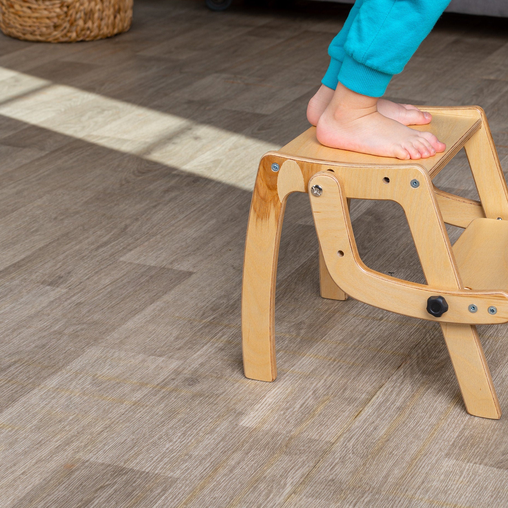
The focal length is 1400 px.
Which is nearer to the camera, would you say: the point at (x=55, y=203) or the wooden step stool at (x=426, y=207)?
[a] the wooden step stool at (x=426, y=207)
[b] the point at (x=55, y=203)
a
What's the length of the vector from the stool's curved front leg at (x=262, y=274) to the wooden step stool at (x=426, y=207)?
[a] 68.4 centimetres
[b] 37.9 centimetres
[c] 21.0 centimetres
c
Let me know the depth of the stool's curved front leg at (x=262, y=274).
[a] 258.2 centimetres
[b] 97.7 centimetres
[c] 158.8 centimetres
c
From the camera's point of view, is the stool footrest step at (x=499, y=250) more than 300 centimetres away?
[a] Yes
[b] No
b
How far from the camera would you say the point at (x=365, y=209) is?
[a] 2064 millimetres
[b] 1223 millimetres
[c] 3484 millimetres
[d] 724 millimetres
a
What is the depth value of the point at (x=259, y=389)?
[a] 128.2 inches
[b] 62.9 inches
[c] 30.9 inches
b
